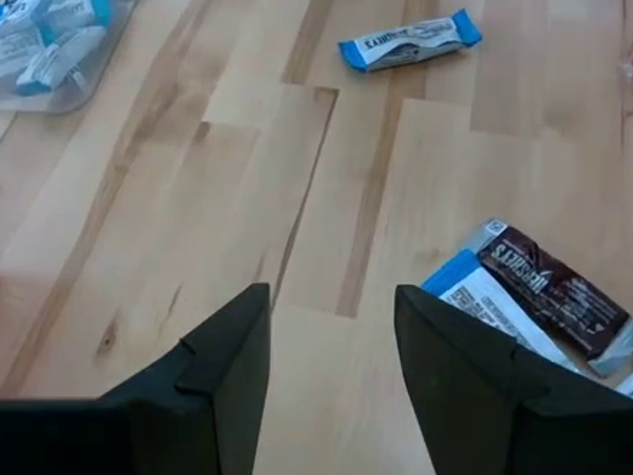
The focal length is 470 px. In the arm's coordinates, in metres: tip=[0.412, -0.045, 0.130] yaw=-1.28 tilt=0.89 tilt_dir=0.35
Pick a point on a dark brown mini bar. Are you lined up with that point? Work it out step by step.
Dark brown mini bar: pixel (553, 283)
Where the gripper would land if lowered vertically: (336, 404)
Error right in the picture ≈ 0.109 m
Error up in the picture ≈ 0.052 m
Picture right, in the arm's axes = (cos(yaw), sin(yaw)) = (cos(-1.28), sin(-1.28)) = (0.287, -0.958)
Picture up, in the arm's axes = (-sin(yaw), cos(yaw)) = (0.958, 0.287)
Move = error right × picture right + error up × picture up = 0.109 × (0.287, -0.958) + 0.052 × (0.958, 0.287) = (0.081, -0.089) m
New position = tip + move = (0.412, -0.045) + (0.081, -0.089) = (0.493, -0.134) m
Distance to move = √(0.081² + (-0.089)²) = 0.120 m
Lined up (within 0.02 m)? 0.120 ≥ 0.02, so no
